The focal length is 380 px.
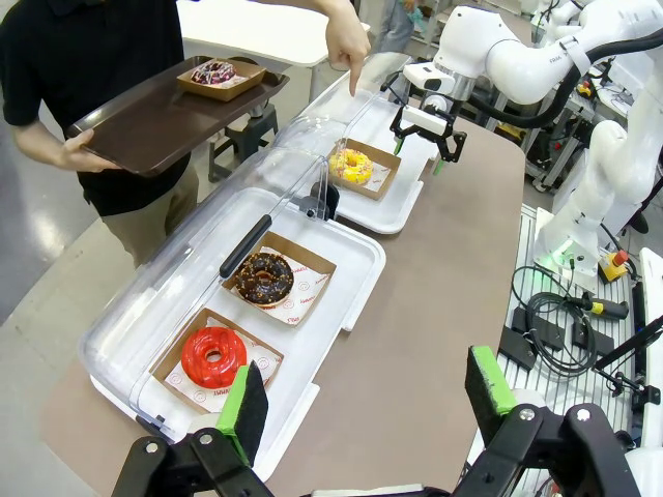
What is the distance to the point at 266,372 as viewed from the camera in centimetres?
49.6

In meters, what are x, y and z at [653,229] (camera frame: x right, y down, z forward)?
(2.832, -0.217, 2.425)

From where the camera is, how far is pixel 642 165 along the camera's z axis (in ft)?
1.944

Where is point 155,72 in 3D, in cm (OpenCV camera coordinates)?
(-33.8, -35.0, 61.3)

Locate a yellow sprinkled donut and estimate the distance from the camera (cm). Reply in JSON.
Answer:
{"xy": [352, 167], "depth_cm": 76.3}

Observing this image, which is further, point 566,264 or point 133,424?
point 566,264

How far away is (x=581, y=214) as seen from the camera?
2.670 feet

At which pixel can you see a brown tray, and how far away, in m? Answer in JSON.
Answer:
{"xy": [156, 118], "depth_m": 0.525}

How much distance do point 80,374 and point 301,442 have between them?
34.9 cm

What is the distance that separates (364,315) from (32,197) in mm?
1955

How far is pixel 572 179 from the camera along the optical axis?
2.039 meters

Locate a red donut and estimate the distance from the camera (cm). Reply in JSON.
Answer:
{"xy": [214, 355], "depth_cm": 49.7}

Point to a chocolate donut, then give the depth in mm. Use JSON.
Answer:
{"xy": [266, 278], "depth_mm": 579}

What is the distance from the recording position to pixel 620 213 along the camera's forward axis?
1915mm

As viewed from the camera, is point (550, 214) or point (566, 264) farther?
point (550, 214)

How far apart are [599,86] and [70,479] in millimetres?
3448

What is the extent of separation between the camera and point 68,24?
1.325 ft

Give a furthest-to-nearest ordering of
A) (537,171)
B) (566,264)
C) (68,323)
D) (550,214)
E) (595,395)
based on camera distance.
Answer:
(537,171) > (68,323) > (550,214) > (566,264) > (595,395)

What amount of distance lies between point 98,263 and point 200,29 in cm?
112.9

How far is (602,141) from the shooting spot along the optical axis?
2.354 ft

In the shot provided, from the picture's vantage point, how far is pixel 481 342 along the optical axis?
600 mm
